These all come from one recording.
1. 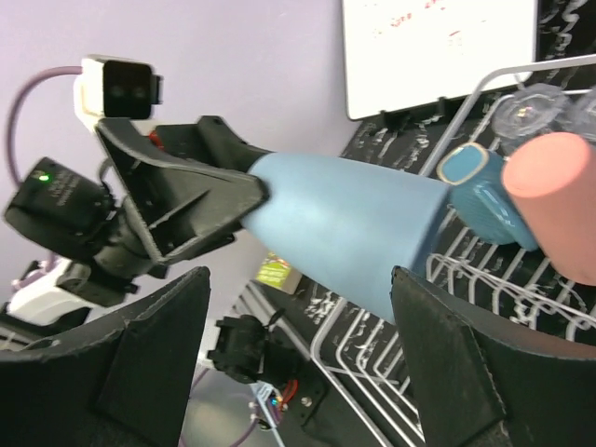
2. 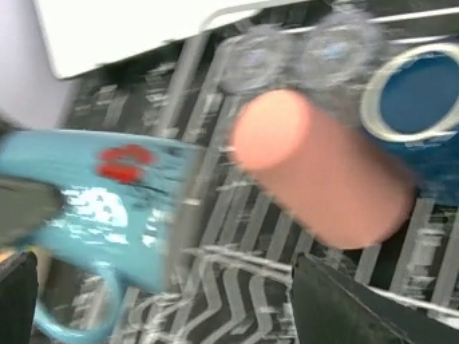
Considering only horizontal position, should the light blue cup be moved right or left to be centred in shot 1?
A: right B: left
B
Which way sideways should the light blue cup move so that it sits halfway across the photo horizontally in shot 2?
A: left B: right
B
